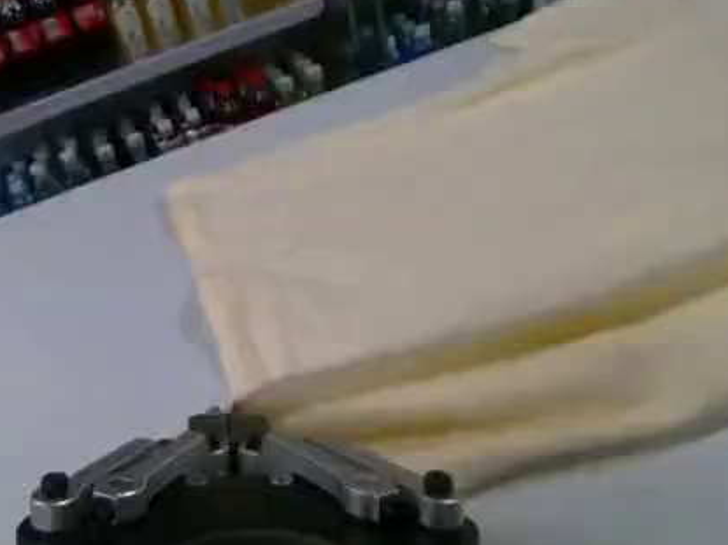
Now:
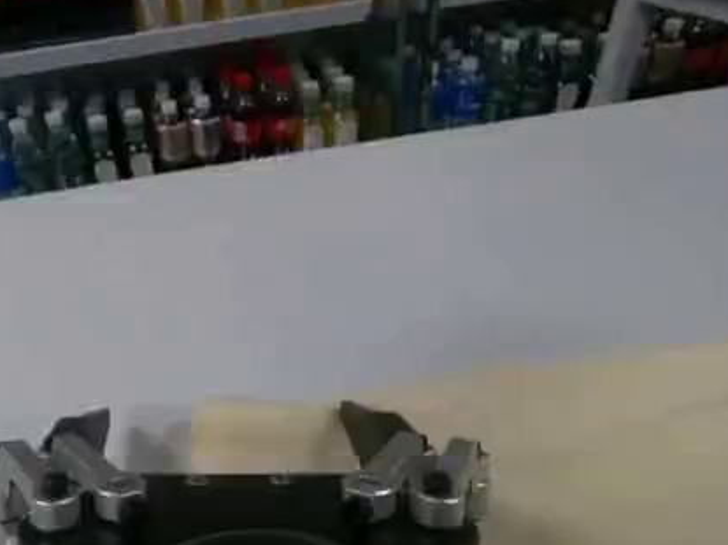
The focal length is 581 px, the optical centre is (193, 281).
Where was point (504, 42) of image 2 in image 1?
[448, 5]
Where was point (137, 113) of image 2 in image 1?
[138, 136]
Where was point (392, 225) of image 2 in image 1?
[336, 145]
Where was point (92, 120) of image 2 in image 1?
[100, 150]
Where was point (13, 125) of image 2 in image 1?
[33, 169]
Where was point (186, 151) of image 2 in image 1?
hidden
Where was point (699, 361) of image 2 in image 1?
[533, 171]
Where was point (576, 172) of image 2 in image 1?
[467, 82]
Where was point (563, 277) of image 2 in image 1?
[453, 147]
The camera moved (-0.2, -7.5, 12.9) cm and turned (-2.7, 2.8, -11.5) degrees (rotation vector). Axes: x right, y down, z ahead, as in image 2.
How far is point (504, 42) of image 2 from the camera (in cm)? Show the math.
In image 1: (448, 5)
Lens distortion: small
Corrected for the turn = (448, 5) rotated by (2.7, -2.8, 11.5) degrees = (472, 32)
Disparity in x = 472 - 504 = -32 px
Pixels from centre = 472 - 193 = 279 px
Depth = (focal length * move right - pixels from centre * move ahead) / disparity = (581 * (-0.2) - 279 * 12.9) / (-32) = (-116.2 - 3599.1) / (-32) = -3715.3 / (-32) = 116.1 cm
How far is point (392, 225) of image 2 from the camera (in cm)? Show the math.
In image 1: (336, 145)
Lens distortion: small
Corrected for the turn = (336, 145) rotated by (2.7, -2.8, 11.5) degrees = (335, 146)
Disparity in y = 146 - 225 = -79 px
Pixels from centre = 146 - 281 = -135 px
Depth = (focal length * move down - pixels from centre * move ahead) / disparity = (581 * (-7.5) - (-135) * 12.9) / (-79) = (-4357.5 - (-1741.5)) / (-79) = -2616 / (-79) = 33.1 cm
